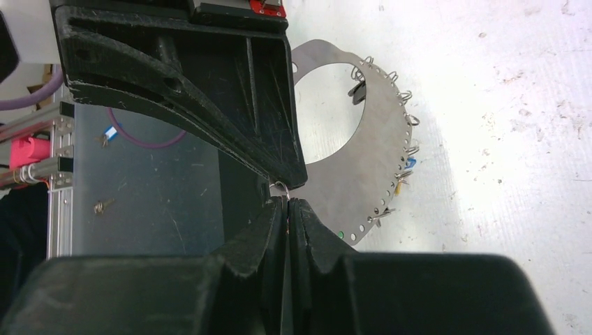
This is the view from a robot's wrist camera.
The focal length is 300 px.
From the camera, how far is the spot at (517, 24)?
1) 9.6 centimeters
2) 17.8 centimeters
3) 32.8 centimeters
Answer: 3) 32.8 centimeters
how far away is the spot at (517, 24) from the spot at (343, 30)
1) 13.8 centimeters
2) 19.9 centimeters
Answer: 2) 19.9 centimeters
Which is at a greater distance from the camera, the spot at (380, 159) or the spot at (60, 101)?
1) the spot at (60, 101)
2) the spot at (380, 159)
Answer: 1) the spot at (60, 101)
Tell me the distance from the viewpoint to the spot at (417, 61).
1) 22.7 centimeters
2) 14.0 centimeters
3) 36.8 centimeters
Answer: 3) 36.8 centimeters
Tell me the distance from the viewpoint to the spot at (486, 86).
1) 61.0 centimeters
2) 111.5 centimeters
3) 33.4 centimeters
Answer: 3) 33.4 centimeters
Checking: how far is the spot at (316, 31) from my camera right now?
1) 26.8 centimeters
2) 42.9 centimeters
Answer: 2) 42.9 centimeters
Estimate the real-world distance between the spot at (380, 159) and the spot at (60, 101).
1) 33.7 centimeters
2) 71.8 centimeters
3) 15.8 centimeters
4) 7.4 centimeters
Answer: 2) 71.8 centimeters
